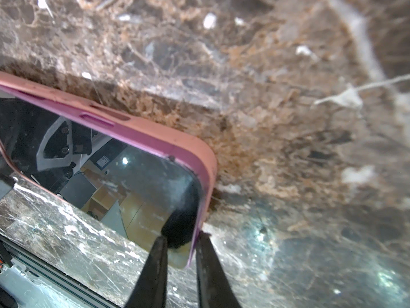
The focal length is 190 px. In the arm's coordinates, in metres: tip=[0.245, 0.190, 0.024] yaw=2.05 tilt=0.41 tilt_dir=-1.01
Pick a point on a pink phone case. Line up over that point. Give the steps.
Pink phone case: pixel (145, 130)
Going straight down, the gripper lands at: (180, 243)
Error right in the picture: about -0.019 m
Error up in the picture: about 0.053 m
Picture right, in the arm's axes = (cos(yaw), sin(yaw)) = (cos(2.05), sin(2.05)) = (-0.461, 0.887)
Picture up, in the arm's axes = (-sin(yaw), cos(yaw)) = (-0.887, -0.461)
Move = error right * picture right + error up * picture up = -0.019 * (-0.461, 0.887) + 0.053 * (-0.887, -0.461) = (-0.038, -0.041) m
Target = tip + move = (0.245, 0.190) + (-0.038, -0.041) = (0.207, 0.149) m
Length of the move = sqrt((-0.038)^2 + (-0.041)^2) = 0.056 m
Lined up before moving (within 0.02 m)? 0.056 >= 0.02, so no
